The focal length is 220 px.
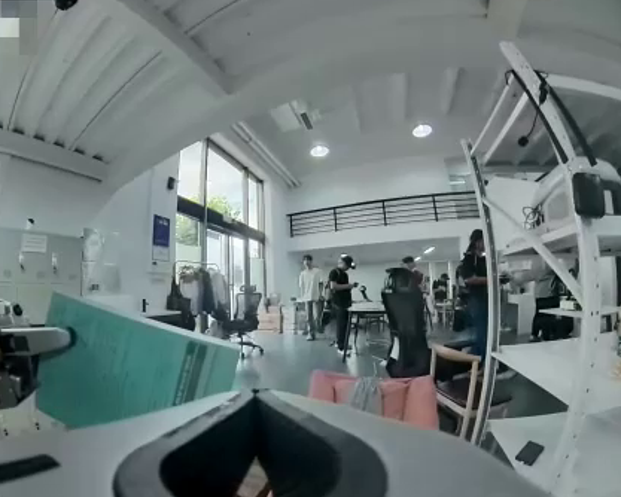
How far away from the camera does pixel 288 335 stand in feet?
15.59

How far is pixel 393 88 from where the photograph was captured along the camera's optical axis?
15.065 ft

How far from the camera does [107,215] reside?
2.09 m

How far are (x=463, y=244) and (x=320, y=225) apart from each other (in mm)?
4139

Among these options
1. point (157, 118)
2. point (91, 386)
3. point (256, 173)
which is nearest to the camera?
point (91, 386)

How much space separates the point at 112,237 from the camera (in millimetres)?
1942

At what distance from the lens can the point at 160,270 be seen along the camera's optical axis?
9.082 ft

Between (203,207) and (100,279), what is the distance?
111.72 inches

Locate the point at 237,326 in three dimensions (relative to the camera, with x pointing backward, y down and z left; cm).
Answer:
(-347.8, 131.6, 120.0)

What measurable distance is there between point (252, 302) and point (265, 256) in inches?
95.69

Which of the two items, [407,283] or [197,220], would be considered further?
[197,220]

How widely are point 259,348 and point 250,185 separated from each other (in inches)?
182.49

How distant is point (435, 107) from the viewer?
5040 mm

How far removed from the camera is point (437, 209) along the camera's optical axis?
6.37 m

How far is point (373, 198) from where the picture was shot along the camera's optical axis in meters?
6.88

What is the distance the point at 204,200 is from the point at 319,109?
3.43 m

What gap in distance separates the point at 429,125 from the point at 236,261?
19.959 ft

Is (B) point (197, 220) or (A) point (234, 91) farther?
(B) point (197, 220)

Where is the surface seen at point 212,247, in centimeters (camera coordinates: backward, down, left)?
(-444.7, -5.2, 205.6)

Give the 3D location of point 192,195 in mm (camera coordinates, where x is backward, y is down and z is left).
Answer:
(-4030, -1112, 2267)

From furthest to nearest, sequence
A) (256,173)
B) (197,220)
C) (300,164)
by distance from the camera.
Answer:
(300,164)
(256,173)
(197,220)

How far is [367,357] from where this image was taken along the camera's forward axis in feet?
10.22

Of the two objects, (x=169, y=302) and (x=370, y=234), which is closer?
(x=169, y=302)
